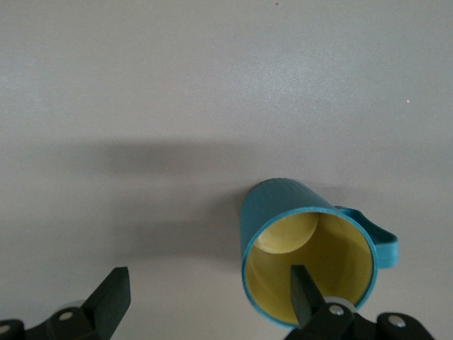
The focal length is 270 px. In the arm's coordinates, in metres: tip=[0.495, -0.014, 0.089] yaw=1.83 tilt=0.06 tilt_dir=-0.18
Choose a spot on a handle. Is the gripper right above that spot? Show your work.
Handle: pixel (384, 240)
Spot straight below the gripper: (217, 220)
Gap right in the image ~ 0.111 m
Gap up in the image ~ 0.012 m (measured in the arm's xy plane; from this camera angle, the point appears below the landing spot)
Image right, in the arm's axes = (cos(yaw), sin(yaw)) = (cos(1.83), sin(1.83)) = (-0.256, 0.967)
Image up, in the arm's axes = (-sin(yaw), cos(yaw)) = (-0.967, -0.256)
Move = gap right * image right + gap up * image up = 0.111 * (-0.256, 0.967) + 0.012 * (-0.967, -0.256) = (-0.040, 0.104) m
New position = tip + move = (0.495, -0.014) + (-0.040, 0.104) = (0.455, 0.090) m
Distance to move = sqrt((-0.040)**2 + 0.104**2) = 0.111 m
Lined up (within 0.02 m)? 0.111 >= 0.02, so no
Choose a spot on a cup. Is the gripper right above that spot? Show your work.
Cup: pixel (291, 227)
Spot straight below the gripper: (217, 220)
Gap right in the image ~ 0.066 m
Gap up in the image ~ -0.005 m
Image right, in the arm's axes = (cos(yaw), sin(yaw)) = (cos(1.83), sin(1.83)) = (-0.256, 0.967)
Image up, in the arm's axes = (-sin(yaw), cos(yaw)) = (-0.967, -0.256)
Move = gap right * image right + gap up * image up = 0.066 * (-0.256, 0.967) + (-0.005) * (-0.967, -0.256) = (-0.012, 0.065) m
New position = tip + move = (0.495, -0.014) + (-0.012, 0.065) = (0.483, 0.051) m
Distance to move = sqrt((-0.012)**2 + 0.065**2) = 0.066 m
Lined up (within 0.02 m)? 0.066 >= 0.02, so no
